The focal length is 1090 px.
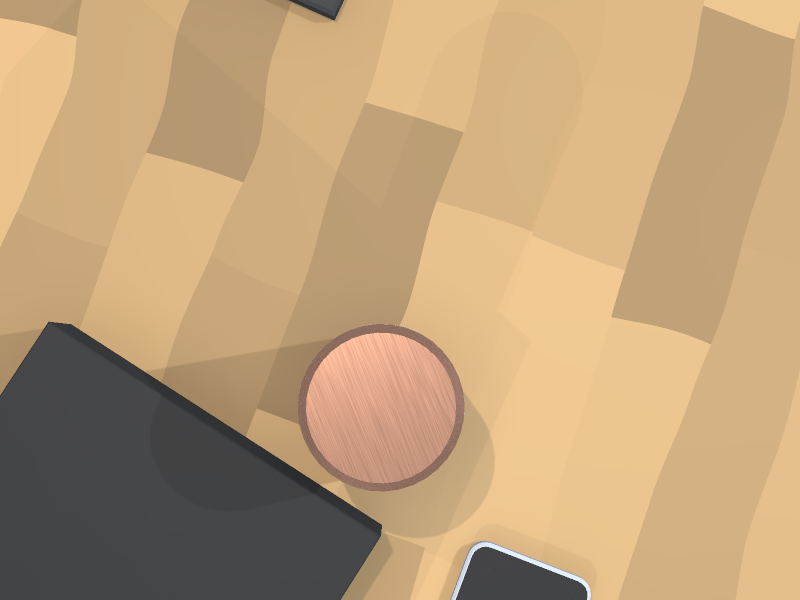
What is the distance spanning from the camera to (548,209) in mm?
595

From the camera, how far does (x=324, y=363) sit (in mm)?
481

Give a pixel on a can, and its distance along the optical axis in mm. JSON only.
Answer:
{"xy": [381, 407], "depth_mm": 480}

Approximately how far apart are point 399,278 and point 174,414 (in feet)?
0.46

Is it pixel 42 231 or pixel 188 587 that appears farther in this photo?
pixel 42 231

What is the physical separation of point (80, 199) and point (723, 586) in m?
0.41

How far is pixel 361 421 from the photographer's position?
47.9 cm

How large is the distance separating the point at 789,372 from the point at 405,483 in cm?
23.9

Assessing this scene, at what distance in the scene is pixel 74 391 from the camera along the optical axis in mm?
550

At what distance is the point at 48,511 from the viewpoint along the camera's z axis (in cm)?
54.6

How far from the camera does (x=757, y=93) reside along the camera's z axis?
599 mm

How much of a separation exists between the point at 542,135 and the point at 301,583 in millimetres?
269

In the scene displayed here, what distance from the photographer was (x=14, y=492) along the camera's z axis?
0.55m

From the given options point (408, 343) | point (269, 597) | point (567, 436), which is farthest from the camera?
point (567, 436)

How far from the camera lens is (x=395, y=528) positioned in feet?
1.92

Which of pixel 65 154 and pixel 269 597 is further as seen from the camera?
pixel 65 154

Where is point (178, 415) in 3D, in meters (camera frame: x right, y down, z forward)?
(-0.111, 0.058, 0.549)

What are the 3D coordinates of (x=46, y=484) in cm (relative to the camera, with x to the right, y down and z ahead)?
(-17.7, 9.3, 54.7)
